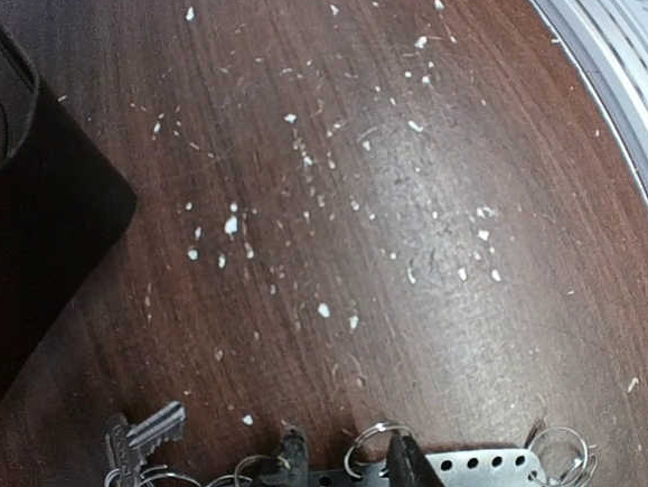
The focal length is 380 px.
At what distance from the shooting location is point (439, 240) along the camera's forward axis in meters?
0.123

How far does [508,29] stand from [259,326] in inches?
7.08

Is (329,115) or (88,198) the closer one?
(88,198)

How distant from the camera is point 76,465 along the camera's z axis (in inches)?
3.76

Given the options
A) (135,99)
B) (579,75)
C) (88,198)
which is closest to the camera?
(88,198)

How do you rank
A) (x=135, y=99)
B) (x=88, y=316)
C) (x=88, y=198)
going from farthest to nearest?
(x=135, y=99) → (x=88, y=316) → (x=88, y=198)

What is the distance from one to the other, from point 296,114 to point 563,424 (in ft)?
0.502

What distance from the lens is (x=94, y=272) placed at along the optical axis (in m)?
0.112

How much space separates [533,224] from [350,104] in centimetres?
8.3

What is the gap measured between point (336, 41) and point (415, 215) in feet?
0.263

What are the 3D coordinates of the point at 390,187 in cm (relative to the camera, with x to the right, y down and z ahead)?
(2.2, -1.9, 12.7)

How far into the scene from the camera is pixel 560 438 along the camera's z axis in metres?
0.108

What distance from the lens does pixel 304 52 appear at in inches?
5.46

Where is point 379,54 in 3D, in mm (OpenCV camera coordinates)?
(22, -78, 141)

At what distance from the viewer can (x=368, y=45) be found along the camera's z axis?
5.60 inches

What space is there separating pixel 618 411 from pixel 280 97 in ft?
0.611

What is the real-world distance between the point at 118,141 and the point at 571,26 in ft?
0.804

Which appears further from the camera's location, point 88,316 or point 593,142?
point 593,142

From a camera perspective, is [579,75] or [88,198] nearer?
[88,198]

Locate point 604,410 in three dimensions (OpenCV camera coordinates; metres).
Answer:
(0.113, 0.067, 0.112)

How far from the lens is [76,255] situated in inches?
3.23

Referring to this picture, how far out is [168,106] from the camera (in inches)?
5.08

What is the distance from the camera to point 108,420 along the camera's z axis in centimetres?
10.1
